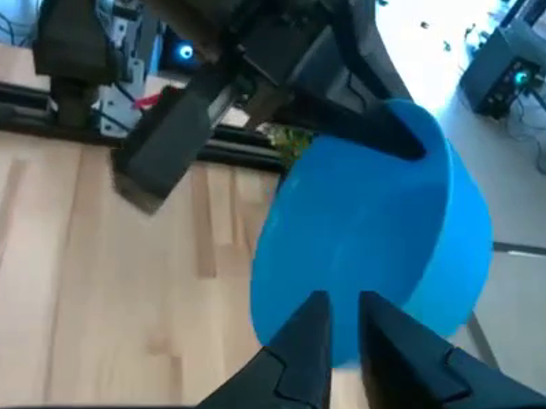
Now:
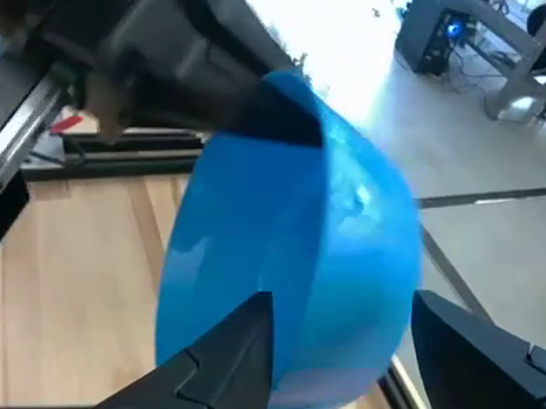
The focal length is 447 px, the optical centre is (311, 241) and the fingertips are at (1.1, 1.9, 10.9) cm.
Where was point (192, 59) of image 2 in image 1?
[338, 83]
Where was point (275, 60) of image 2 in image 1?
[397, 90]
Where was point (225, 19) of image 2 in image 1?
[365, 54]
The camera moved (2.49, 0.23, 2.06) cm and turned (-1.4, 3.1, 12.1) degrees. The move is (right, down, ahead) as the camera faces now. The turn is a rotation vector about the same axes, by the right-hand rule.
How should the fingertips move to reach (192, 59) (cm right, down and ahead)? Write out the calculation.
In image 1: (338, 83)
Lens distortion: small
Without the rotation = (338, 83) rotated by (1.4, -3.1, -12.1) degrees = (279, 71)
Parallax in x = 279 - 192 = 87 px
Pixels from centre = 279 - 311 = -32 px
Depth = (focal length · move right - pixels from centre · move ahead) / parallax = (447 · 2.49 - (-32) · 2.06) / 87 = (1113.03 - (-65.92)) / 87 = 1178.95 / 87 = 13.6 cm
Right of the camera = (x - centre x) · depth / focal length = (192 - 311) · 13.6 / 447 = -3.6 cm
Down from the camera = (y - centre y) · depth / focal length = (59 - 241) · 13.6 / 447 = -5.5 cm
Offset = (right, down, depth) - fingertips = (-3.6, -5.5, 13.6) - (1.1, 1.9, 10.9) = (-4.7, -7.4, 2.7) cm
Between the fingers? no
